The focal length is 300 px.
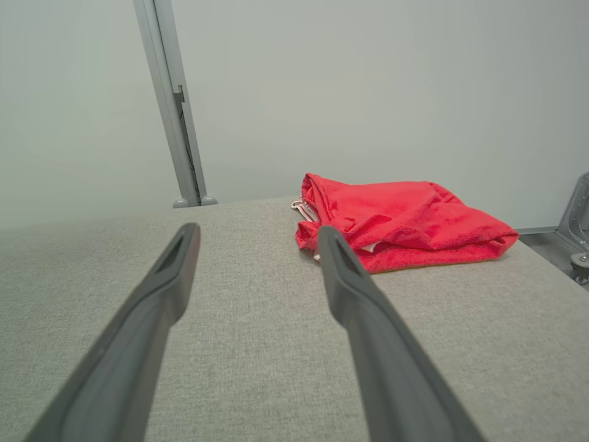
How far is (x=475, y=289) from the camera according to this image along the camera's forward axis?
280 mm

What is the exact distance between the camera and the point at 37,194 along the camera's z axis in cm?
65.4

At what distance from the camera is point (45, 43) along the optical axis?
0.507 metres

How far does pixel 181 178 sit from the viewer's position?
2.270ft

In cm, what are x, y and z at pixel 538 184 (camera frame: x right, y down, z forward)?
(62.7, -9.4, 81.9)

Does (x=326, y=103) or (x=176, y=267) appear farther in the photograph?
(x=326, y=103)

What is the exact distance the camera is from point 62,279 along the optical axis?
28.4 centimetres

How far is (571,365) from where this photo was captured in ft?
0.717

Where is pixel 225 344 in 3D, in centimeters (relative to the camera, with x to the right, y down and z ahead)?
(-5.3, 9.4, 22.4)

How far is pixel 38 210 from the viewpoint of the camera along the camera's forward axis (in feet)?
2.212

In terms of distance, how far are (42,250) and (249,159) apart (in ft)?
1.463

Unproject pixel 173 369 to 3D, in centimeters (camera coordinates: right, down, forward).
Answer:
(-8.6, 10.7, 20.6)

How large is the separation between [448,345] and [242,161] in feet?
1.849

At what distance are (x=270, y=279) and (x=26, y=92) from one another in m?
0.669

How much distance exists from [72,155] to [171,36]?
34.6 centimetres

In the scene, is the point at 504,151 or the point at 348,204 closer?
the point at 348,204

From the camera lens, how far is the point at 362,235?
29.3 centimetres

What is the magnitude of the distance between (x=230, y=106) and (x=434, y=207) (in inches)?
18.04

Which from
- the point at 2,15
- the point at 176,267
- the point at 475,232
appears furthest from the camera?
the point at 2,15

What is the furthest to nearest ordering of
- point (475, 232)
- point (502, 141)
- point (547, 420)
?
point (502, 141) > point (475, 232) > point (547, 420)

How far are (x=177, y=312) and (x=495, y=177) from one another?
0.899 m

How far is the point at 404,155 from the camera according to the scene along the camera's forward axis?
732 mm

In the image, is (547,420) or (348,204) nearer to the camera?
(547,420)
